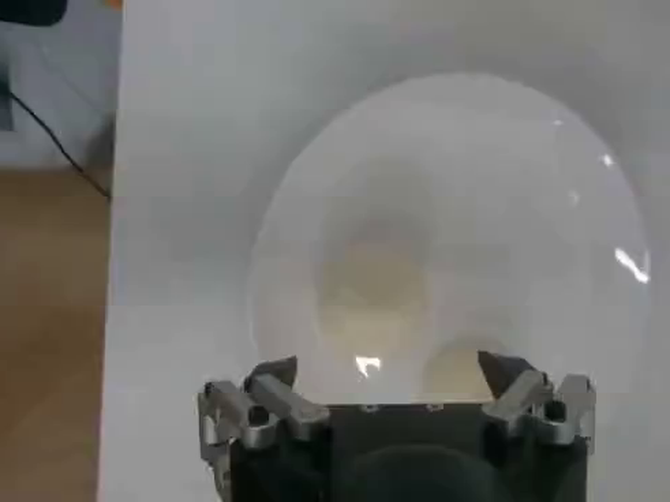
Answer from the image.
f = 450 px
depth to the point at column 273, row 83 (m)	0.314
the point at column 187, row 128 z-depth (m)	0.309
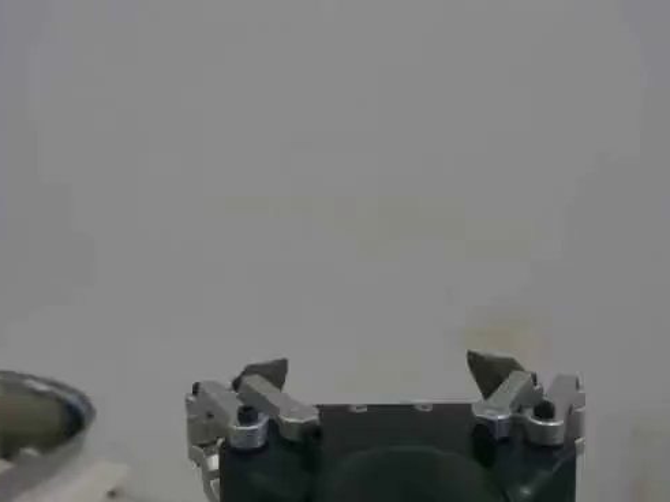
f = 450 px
depth to the point at column 520, row 38 (m)	0.609
the point at column 609, row 352 z-depth (m)	0.585
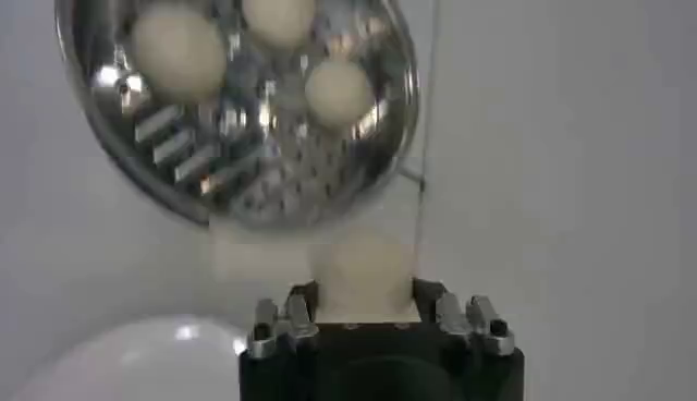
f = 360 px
depth to the point at column 355, row 223 (m)	0.557
the point at column 157, row 265 z-depth (m)	0.425
